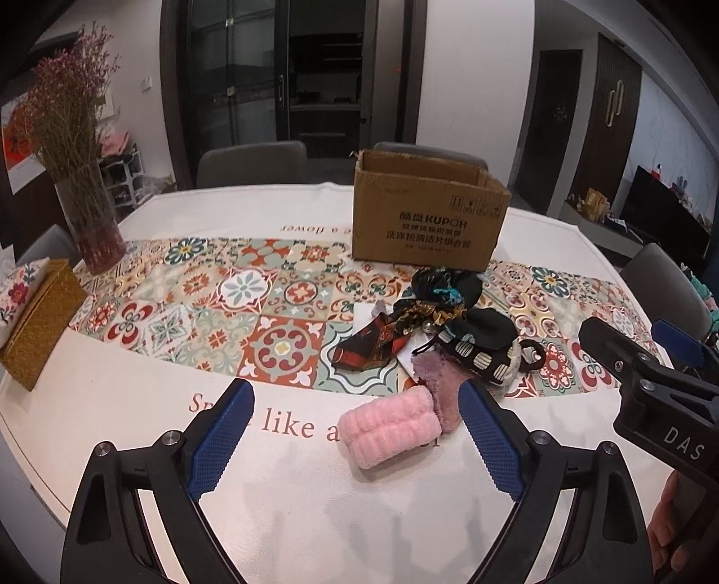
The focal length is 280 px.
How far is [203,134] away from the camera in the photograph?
1.365 meters

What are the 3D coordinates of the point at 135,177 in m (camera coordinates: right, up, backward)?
(-1.507, 0.876, -1.277)

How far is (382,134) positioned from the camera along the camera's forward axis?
4.703 feet

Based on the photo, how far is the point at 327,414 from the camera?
0.870ft

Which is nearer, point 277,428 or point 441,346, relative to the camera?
point 277,428

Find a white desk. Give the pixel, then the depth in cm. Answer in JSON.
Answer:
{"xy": [135, 404], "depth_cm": 24.2}

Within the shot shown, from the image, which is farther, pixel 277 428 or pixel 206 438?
pixel 277 428

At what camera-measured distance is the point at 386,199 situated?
36.5 cm

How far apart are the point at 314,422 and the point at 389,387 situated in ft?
0.295

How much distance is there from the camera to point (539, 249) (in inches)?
20.79

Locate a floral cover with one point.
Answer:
[16, 291]

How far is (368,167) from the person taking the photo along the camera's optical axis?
0.462 m

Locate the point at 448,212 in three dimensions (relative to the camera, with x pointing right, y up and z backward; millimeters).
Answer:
(132, 134, -367)

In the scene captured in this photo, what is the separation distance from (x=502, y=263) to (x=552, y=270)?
138 millimetres

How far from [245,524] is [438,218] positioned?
17.31 inches

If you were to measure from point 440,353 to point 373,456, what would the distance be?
14.1 centimetres

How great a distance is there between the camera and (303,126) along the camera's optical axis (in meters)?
2.850

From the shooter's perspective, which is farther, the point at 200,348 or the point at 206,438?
the point at 200,348

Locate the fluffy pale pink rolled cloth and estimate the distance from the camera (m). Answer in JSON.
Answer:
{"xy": [388, 426], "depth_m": 0.209}

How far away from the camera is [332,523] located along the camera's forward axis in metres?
0.186
